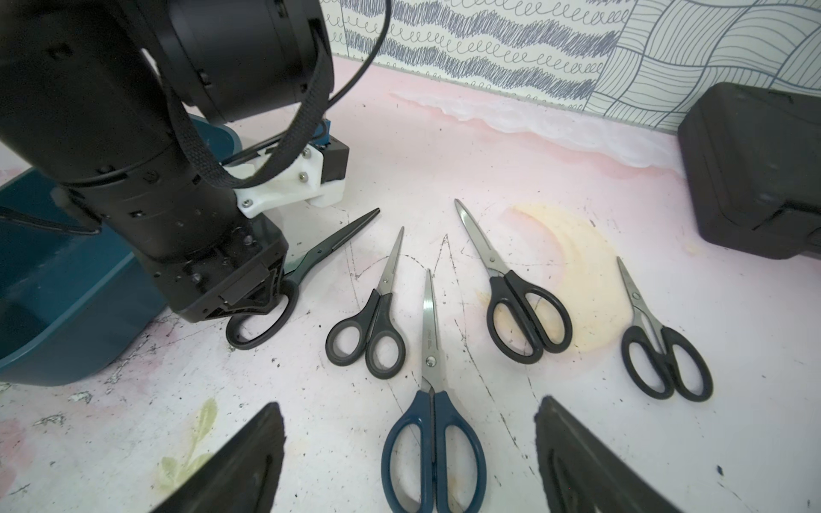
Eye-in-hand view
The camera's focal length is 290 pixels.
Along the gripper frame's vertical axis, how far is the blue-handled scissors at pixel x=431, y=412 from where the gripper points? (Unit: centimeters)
Down: 10 cm.
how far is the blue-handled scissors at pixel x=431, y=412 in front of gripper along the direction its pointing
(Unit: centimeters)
Around 7 cm.
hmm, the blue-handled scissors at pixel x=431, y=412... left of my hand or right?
Right.
